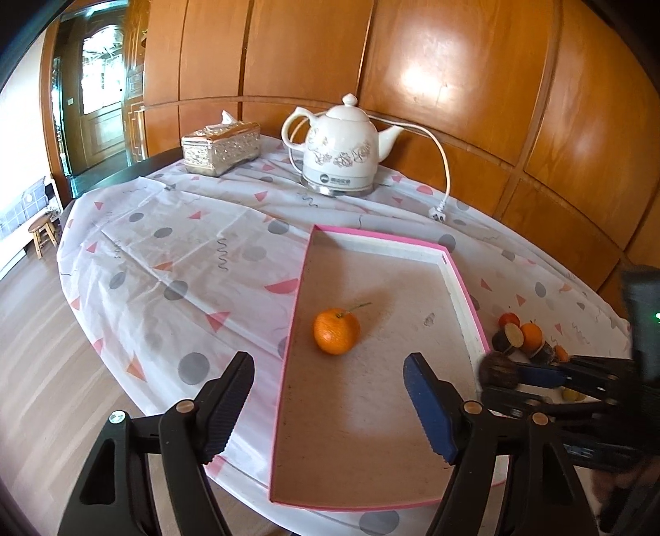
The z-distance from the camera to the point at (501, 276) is 36.2 cm.
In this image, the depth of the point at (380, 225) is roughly 37.6 cm.
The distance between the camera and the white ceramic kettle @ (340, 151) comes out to 39.9 cm.
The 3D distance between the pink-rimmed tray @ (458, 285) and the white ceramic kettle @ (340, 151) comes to 29.7 cm.
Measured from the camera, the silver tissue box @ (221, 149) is 45.5 cm away.
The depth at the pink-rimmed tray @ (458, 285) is 27.9 cm.
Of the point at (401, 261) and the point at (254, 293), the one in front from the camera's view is the point at (254, 293).
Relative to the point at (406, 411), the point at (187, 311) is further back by 4.2 cm.
